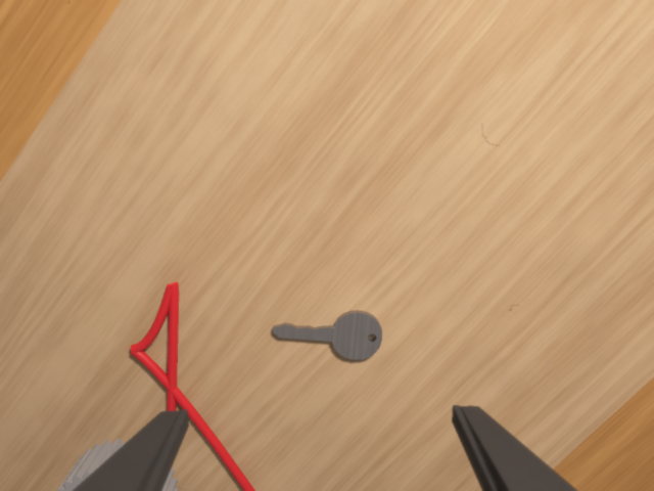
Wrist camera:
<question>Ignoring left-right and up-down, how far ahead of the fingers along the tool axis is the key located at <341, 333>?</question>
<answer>About 4.2 inches</answer>
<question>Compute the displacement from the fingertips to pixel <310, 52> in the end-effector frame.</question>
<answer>0.1 inches left, 3.9 inches up, 4.2 inches forward</answer>
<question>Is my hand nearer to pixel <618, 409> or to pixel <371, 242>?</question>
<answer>Pixel <371, 242></answer>
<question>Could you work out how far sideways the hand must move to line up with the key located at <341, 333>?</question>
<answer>0.4 inches right</answer>
